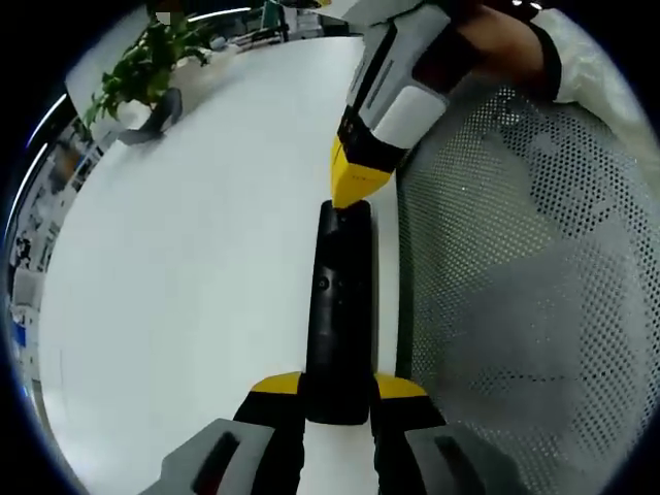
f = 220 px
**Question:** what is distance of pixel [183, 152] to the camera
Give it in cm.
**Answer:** Somewhere near 23.1 cm.

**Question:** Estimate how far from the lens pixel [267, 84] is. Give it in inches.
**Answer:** The camera is 12.3 in from pixel [267, 84].

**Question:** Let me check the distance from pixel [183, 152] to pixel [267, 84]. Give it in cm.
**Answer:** About 23.5 cm.

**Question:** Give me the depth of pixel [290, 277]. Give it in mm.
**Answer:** Approximately 149 mm.

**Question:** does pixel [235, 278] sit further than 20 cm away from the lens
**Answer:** No.

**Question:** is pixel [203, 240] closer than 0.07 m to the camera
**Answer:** No.

